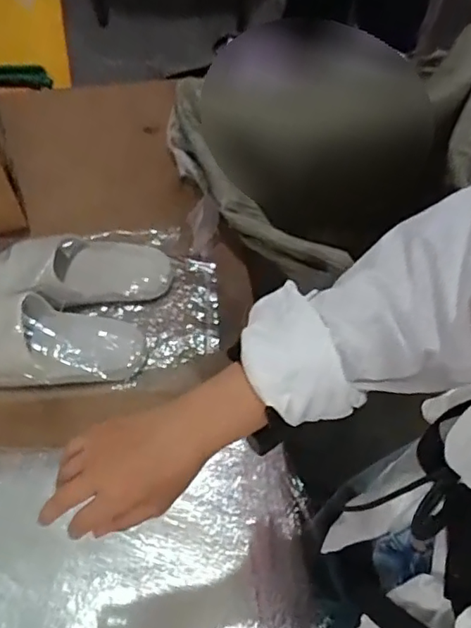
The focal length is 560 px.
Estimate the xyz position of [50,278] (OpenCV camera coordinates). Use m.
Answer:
(-0.241, -0.037, 0.731)

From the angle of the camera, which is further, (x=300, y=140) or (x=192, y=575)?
(x=300, y=140)

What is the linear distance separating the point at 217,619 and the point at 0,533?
272 millimetres

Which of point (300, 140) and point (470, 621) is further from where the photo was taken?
point (300, 140)

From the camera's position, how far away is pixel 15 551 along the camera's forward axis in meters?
0.586

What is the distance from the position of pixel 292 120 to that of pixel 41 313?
532mm

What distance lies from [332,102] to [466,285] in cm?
69.9

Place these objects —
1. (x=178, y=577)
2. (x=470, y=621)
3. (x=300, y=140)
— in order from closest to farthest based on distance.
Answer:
1. (x=470, y=621)
2. (x=178, y=577)
3. (x=300, y=140)

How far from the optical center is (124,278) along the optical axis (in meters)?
0.779

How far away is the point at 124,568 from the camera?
584 mm

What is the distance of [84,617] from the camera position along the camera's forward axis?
545 mm

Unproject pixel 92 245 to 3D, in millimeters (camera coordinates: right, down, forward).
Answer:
(-198, -82, 786)

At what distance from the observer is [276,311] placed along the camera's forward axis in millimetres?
411

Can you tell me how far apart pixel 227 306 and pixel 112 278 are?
0.529ft

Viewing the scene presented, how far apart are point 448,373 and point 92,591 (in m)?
0.442

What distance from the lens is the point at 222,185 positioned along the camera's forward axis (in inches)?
32.97

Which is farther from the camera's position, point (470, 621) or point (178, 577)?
point (178, 577)

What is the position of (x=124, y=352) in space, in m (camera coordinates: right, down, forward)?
(-0.145, 0.057, 0.710)

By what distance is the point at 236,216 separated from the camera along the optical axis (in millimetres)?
804

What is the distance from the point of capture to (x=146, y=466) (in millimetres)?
386

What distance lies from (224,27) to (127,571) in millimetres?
1766

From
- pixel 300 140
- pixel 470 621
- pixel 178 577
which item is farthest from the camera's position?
pixel 300 140

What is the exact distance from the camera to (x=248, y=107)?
0.990m
